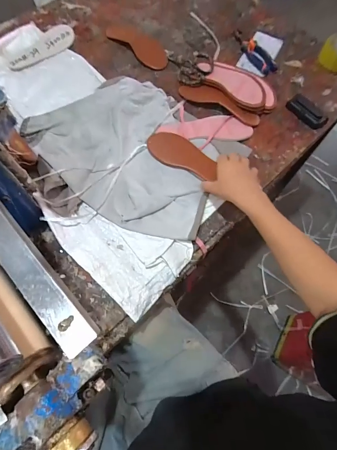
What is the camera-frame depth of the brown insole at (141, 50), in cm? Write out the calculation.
Opposite edges: (110, 26), (165, 67)
Real size across the line of sight ≈ 19.9 cm
Size in pixels = sqrt((165 - 110)^2 + (67 - 26)^2) = 69 px
Focal length ≈ 270 px
Distance from the camera = focal length * real size / size in pixels = 270 * 19.9 / 69 = 77.9 cm
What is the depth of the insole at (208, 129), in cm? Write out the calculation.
Opposite edges: (158, 128), (253, 131)
Real size across the line of sight ≈ 23.5 cm
Size in pixels = sqrt((253 - 158)^2 + (131 - 128)^2) = 95 px
Distance from the camera = focal length * real size / size in pixels = 270 * 23.5 / 95 = 66.8 cm
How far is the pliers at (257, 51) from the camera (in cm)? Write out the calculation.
Opposite edges: (236, 41), (282, 41)
Real size across the line of sight ≈ 13.5 cm
Size in pixels = 282 - 236 = 46 px
Distance from the camera = focal length * real size / size in pixels = 270 * 13.5 / 46 = 79.2 cm
